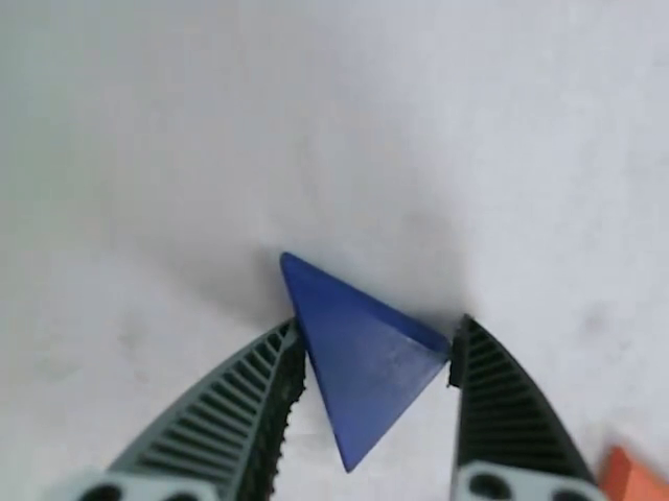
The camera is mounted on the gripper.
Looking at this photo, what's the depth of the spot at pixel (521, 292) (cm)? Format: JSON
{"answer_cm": 11.6}
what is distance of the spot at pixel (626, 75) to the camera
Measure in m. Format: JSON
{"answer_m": 0.095}
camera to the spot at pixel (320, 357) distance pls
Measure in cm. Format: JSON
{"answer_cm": 11.4}
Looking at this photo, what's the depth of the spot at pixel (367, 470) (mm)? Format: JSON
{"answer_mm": 140}
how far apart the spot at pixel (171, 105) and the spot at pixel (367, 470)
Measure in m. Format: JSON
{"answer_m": 0.113}
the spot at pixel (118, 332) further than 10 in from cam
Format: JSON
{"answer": false}
